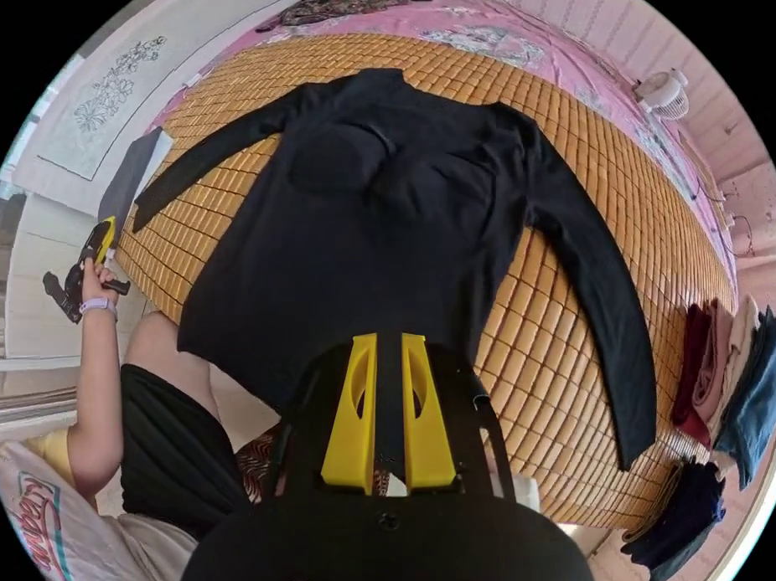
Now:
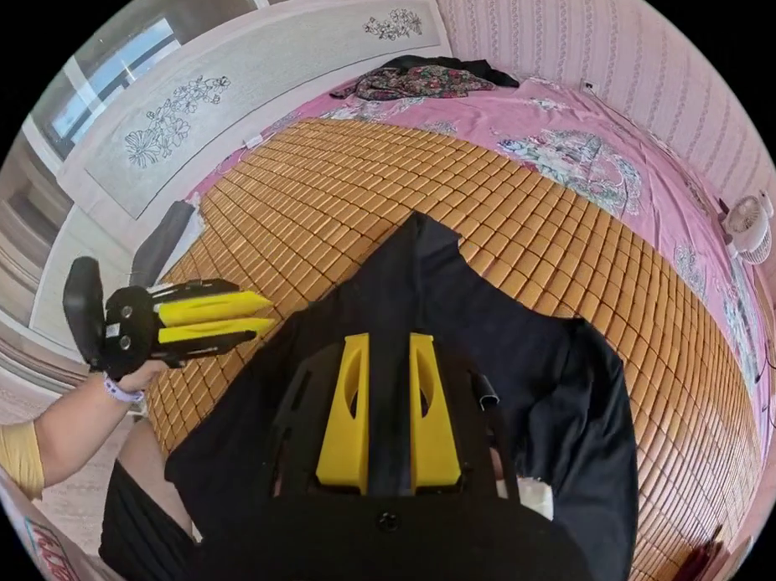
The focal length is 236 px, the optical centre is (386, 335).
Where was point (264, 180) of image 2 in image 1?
[223, 91]
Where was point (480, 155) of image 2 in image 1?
[407, 41]
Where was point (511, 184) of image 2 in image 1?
[434, 53]
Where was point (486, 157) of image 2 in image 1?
[412, 42]
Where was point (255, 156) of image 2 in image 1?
[201, 86]
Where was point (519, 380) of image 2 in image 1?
[467, 132]
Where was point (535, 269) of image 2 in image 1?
[460, 88]
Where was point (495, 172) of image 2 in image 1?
[421, 48]
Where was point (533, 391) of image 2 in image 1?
[478, 137]
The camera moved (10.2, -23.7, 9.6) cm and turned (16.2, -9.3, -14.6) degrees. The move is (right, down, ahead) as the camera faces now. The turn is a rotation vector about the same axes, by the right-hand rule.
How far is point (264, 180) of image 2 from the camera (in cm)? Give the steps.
In image 1: (223, 91)
Lens distortion: too large to triangulate
Depth by eye ≈ 47.6 cm
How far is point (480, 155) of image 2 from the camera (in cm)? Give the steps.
In image 1: (407, 41)
Lens distortion: too large to triangulate
Depth by eye ≈ 36.7 cm
